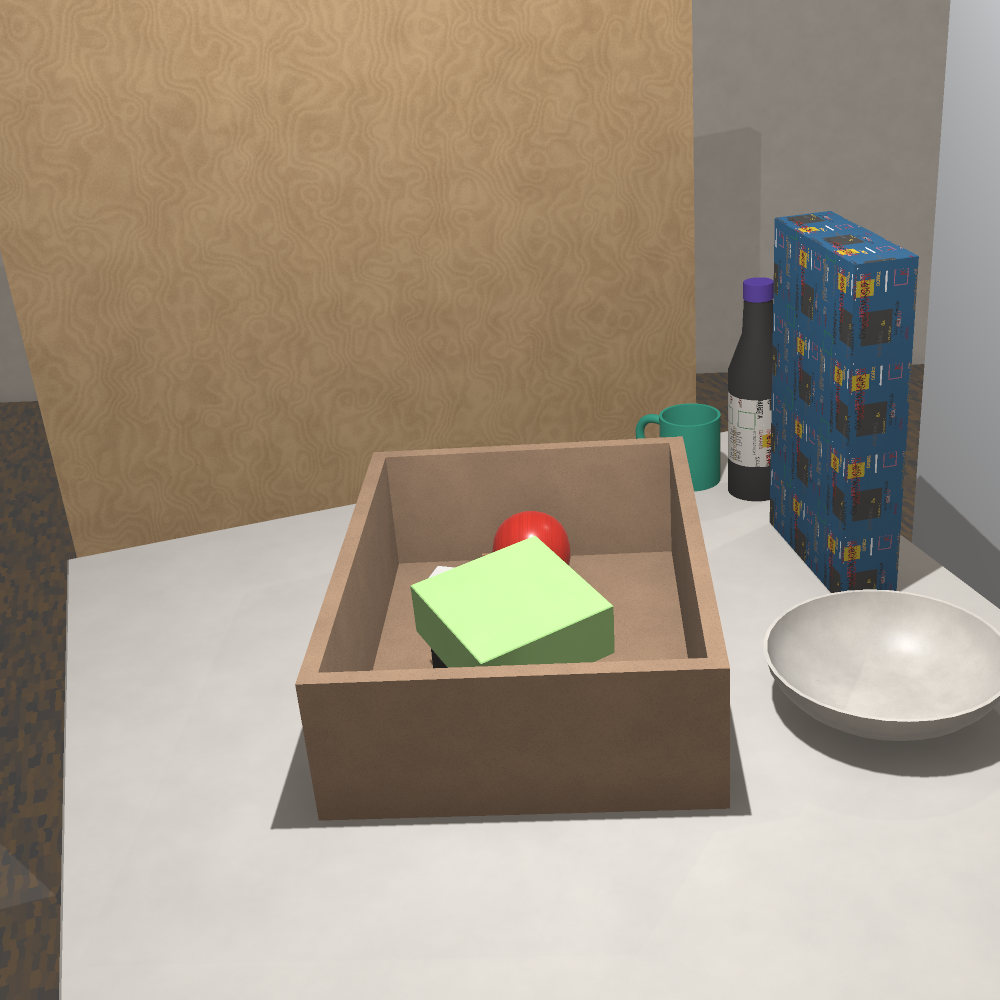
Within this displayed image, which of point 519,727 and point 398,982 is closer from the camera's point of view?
point 398,982

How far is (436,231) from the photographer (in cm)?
153.6

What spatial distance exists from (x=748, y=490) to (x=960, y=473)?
36.2 cm

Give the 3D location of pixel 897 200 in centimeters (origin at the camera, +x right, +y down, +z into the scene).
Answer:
(121.7, -91.7, 392.0)

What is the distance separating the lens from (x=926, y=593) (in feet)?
3.822

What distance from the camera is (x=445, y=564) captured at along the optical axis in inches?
50.34

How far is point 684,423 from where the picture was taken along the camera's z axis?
4.672 ft

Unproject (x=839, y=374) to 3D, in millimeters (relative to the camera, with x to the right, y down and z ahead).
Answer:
(288, -106, 1085)

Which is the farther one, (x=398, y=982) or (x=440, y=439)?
(x=440, y=439)

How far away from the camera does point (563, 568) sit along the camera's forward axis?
39.42 inches

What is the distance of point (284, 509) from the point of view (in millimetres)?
1623

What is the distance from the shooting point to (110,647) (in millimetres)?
1189

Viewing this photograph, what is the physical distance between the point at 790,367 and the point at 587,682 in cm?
45.1

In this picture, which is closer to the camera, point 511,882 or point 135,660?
point 511,882

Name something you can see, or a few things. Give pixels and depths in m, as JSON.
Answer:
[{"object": "bottle", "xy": [751, 396], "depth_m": 1.308}]

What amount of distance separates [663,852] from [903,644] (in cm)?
31.4

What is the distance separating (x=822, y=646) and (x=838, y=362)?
0.240m

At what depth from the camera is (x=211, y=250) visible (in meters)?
1.469
